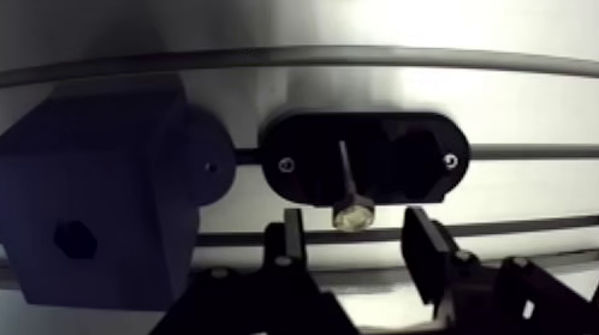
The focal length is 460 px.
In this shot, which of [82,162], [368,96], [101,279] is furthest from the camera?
[368,96]

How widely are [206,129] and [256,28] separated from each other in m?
0.053

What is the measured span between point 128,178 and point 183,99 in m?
0.064

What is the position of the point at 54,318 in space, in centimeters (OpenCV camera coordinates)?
(-15.9, 9.9, 25.9)

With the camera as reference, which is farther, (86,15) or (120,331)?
(120,331)

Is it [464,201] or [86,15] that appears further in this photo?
[464,201]

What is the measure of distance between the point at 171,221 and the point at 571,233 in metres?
0.246

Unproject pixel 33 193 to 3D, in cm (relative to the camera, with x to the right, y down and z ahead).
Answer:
(-9.9, 0.9, 15.2)

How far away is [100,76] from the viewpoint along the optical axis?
205 millimetres

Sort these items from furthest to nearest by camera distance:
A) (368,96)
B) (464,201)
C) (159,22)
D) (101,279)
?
(464,201) → (368,96) → (159,22) → (101,279)

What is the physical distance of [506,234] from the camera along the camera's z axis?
25.9 centimetres

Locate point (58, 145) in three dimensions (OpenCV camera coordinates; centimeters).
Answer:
(-8.8, -0.8, 15.3)

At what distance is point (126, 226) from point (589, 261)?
283 mm

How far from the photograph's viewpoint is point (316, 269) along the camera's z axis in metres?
0.262

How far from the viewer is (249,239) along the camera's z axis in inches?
9.96

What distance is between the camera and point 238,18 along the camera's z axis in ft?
0.644

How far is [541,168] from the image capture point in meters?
0.239

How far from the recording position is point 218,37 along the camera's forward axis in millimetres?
200

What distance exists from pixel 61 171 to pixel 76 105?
2.21 inches

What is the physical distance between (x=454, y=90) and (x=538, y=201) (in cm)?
9.3

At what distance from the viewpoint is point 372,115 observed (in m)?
0.218

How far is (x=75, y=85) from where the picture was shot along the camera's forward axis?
20.5 centimetres

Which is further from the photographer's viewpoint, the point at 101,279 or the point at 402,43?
the point at 402,43
